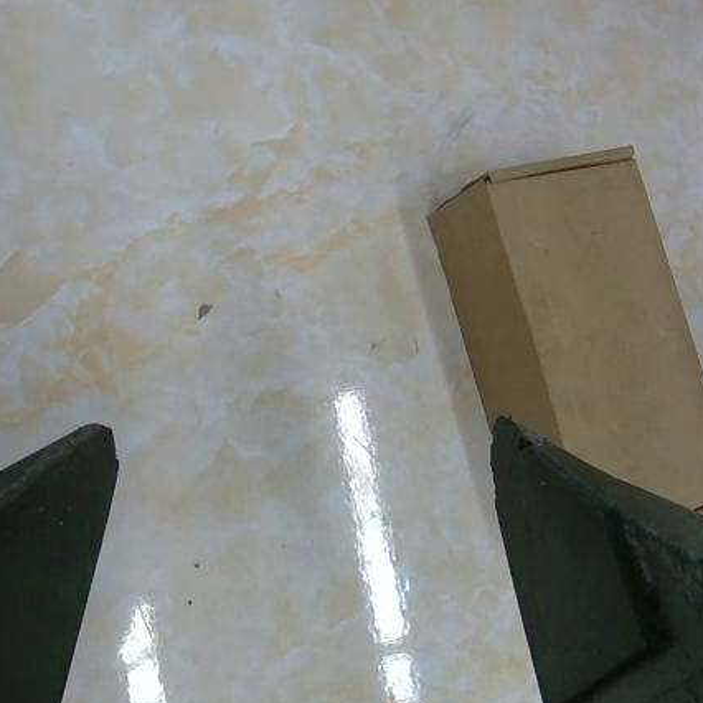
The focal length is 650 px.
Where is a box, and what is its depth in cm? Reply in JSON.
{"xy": [563, 292], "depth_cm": 29.6}
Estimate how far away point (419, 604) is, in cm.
31.0
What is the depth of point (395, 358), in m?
0.324
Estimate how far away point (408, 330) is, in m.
0.328
